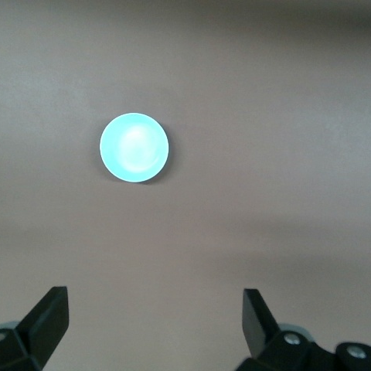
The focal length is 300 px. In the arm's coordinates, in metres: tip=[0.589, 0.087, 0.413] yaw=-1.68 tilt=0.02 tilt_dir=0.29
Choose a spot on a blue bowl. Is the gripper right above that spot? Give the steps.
Blue bowl: pixel (134, 147)
Going straight down, the gripper lands at: (172, 196)
Gap right in the picture ≈ -0.069 m
Gap up in the picture ≈ 0.094 m
Picture right, in the arm's axes = (cos(yaw), sin(yaw)) = (cos(-1.68), sin(-1.68)) = (-0.109, -0.994)
Picture up, in the arm's axes = (-sin(yaw), cos(yaw)) = (0.994, -0.109)
Move = gap right × picture right + gap up × picture up = -0.069 × (-0.109, -0.994) + 0.094 × (0.994, -0.109) = (0.101, 0.058) m
New position = tip + move = (0.589, 0.087) + (0.101, 0.058) = (0.690, 0.145) m
Length of the move = √(0.101² + 0.058²) = 0.116 m
Lined up (within 0.02 m)? 0.116 ≥ 0.02, so no
